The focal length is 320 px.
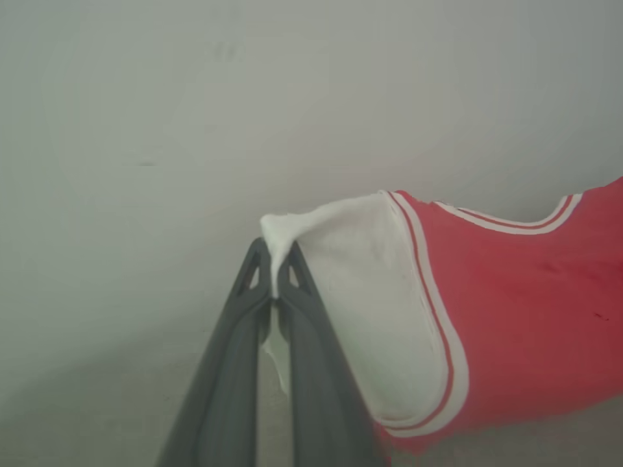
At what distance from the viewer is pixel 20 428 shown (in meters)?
0.262

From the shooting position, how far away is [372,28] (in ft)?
1.060

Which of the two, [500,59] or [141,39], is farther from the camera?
[500,59]

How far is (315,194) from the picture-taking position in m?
0.410

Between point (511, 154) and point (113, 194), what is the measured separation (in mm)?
525

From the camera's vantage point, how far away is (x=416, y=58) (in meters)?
0.352

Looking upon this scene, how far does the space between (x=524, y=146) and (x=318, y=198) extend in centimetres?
30.4

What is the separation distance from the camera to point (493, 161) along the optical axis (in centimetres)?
46.0

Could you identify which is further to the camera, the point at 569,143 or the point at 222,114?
the point at 569,143

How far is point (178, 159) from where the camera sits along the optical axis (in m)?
0.340

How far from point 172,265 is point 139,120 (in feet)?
0.625

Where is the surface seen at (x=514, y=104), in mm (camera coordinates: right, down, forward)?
(261, -167, 418)

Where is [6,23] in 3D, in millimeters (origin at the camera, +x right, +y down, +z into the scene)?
(-263, -183, 235)

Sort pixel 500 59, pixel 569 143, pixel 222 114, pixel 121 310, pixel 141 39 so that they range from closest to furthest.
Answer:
pixel 141 39
pixel 222 114
pixel 500 59
pixel 121 310
pixel 569 143

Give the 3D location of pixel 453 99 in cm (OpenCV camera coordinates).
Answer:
(17.2, -16.3, 39.2)

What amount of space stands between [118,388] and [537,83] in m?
0.594

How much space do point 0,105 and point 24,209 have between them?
0.373ft

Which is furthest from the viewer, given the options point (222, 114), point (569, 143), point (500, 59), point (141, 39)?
point (569, 143)

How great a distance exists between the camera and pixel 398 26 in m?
0.329

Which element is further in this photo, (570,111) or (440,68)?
(570,111)

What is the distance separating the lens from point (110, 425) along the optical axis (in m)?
0.259

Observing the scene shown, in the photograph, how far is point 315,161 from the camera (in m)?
0.386

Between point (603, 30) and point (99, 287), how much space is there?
724 mm
